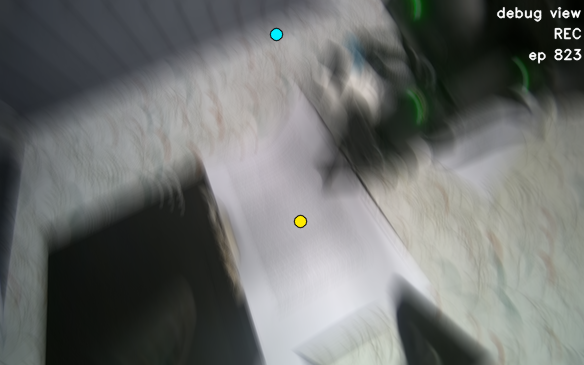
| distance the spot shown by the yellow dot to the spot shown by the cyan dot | 411mm. |
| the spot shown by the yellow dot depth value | 302mm. |
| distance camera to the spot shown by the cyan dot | 470mm. |
